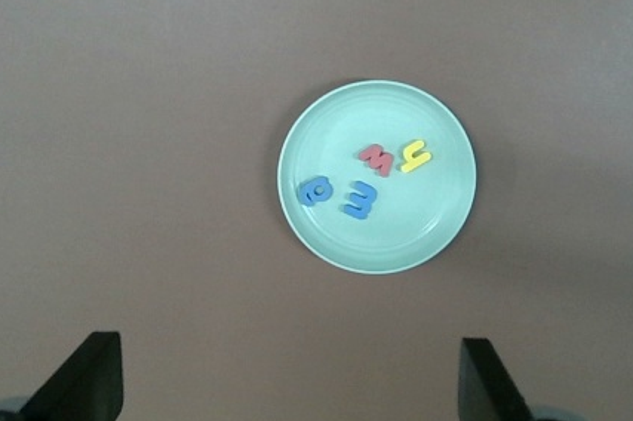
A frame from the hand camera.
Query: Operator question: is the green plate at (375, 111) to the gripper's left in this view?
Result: no
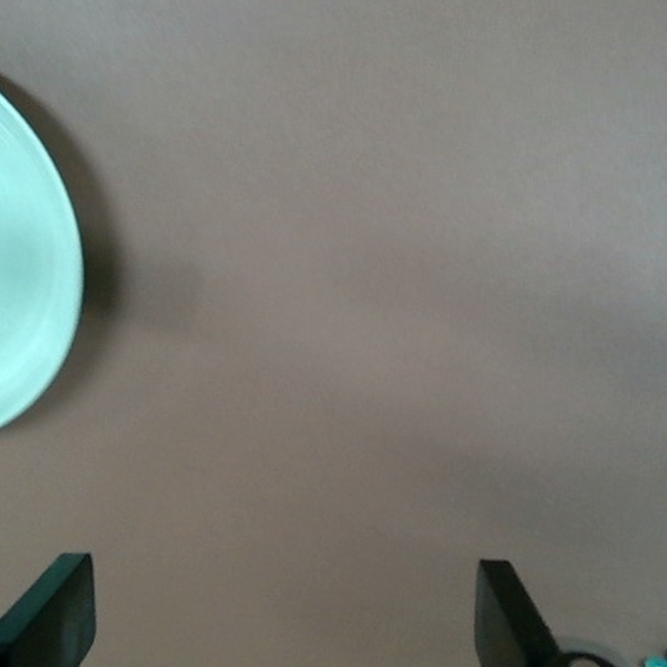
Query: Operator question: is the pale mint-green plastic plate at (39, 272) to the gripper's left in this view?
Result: yes
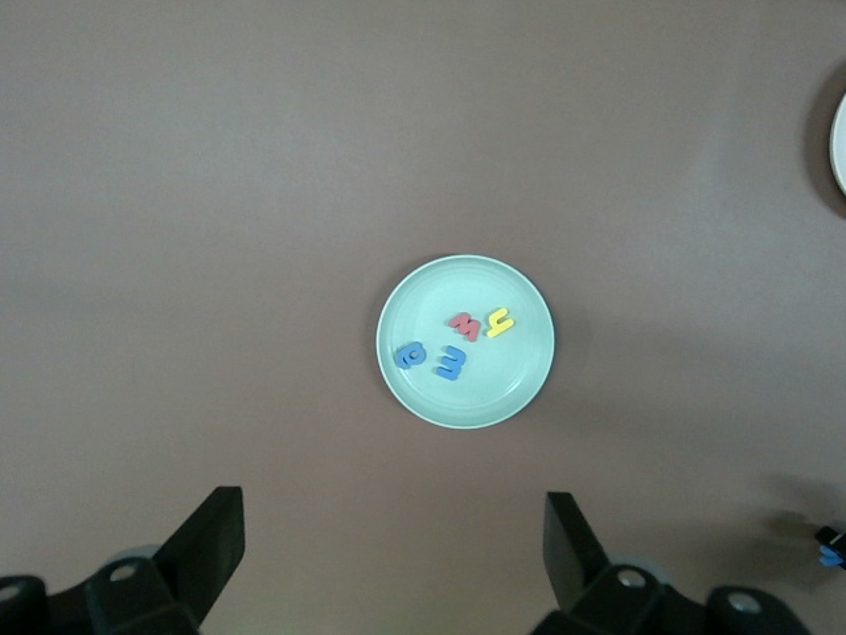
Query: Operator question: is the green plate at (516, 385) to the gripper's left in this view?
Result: no
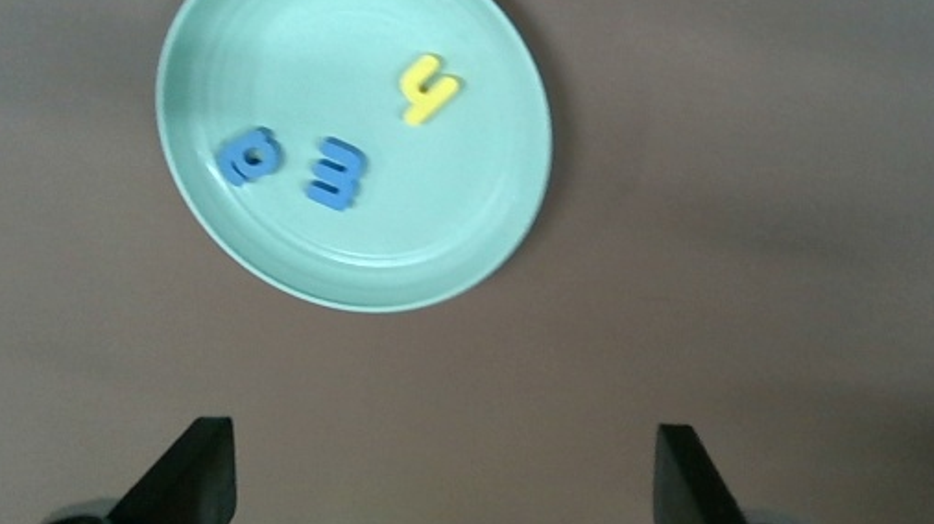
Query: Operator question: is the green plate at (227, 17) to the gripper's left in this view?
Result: yes
